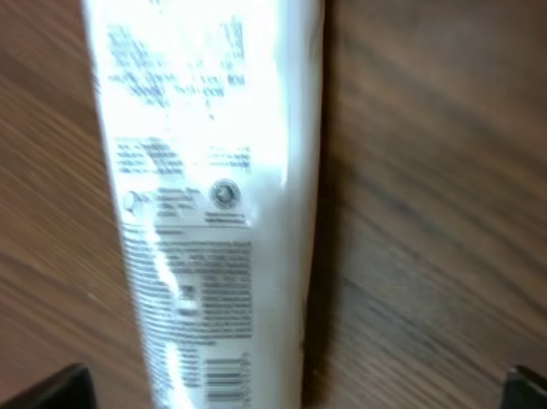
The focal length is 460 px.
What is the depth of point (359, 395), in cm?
16.9
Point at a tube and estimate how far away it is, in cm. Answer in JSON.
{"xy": [206, 33], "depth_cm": 10.9}
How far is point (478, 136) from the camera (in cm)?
11.7
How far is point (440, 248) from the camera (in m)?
0.133
